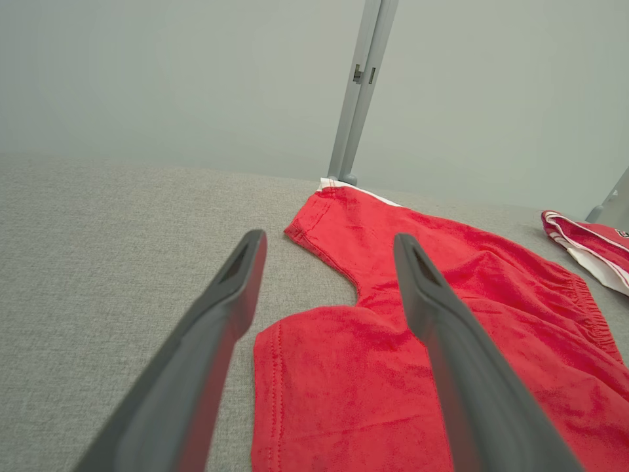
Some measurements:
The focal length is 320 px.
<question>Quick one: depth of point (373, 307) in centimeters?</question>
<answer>25.1 centimetres</answer>
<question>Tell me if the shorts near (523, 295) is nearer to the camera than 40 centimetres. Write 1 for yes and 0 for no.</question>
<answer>1</answer>
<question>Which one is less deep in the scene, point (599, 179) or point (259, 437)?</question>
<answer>point (259, 437)</answer>
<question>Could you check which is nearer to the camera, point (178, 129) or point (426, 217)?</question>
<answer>point (426, 217)</answer>
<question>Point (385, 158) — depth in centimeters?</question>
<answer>79.7 centimetres</answer>
